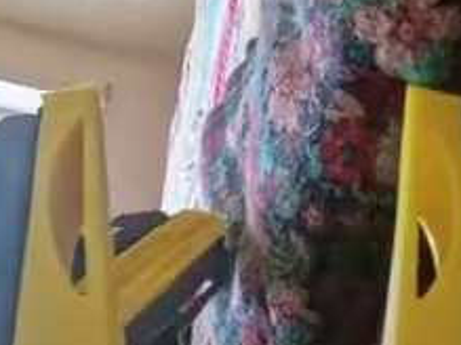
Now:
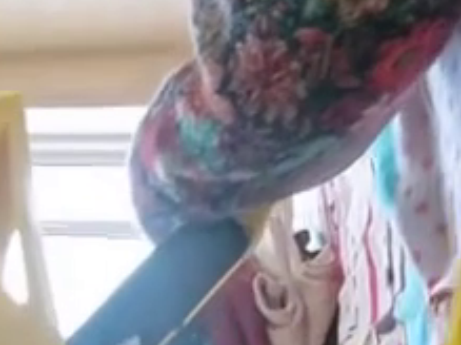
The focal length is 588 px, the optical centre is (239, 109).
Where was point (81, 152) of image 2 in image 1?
out of view
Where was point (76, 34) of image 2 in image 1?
out of view
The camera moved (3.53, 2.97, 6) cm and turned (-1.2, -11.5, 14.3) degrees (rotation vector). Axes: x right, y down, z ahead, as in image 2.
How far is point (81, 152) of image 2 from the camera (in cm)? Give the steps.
In image 1: out of view, so can't triangulate
Depth by eye: about 255.7 cm
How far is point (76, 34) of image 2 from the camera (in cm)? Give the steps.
In image 1: out of view, so can't triangulate
Depth by eye: about 251.6 cm
